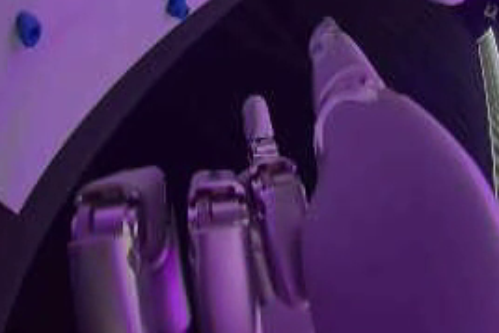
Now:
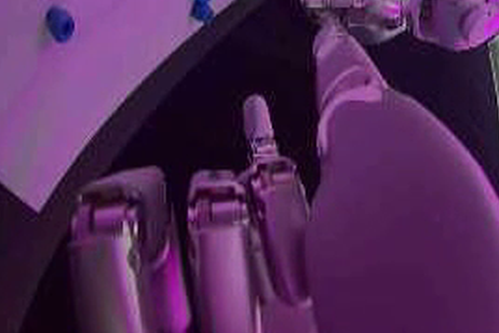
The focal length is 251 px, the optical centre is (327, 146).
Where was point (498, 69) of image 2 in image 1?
[486, 66]
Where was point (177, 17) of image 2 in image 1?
[152, 15]
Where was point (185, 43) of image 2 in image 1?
[161, 41]
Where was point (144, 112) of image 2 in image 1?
[122, 111]
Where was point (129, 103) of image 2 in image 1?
[105, 102]
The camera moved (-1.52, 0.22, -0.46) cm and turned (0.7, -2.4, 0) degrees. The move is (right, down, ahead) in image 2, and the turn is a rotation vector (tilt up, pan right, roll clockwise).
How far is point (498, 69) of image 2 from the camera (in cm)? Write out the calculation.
Same point in image 1: (486, 66)
Lens distortion: too large to triangulate
Depth ≈ 205.2 cm
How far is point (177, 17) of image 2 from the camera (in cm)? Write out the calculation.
Same point in image 1: (152, 15)
Lens distortion: too large to triangulate
Depth ≈ 22.5 cm
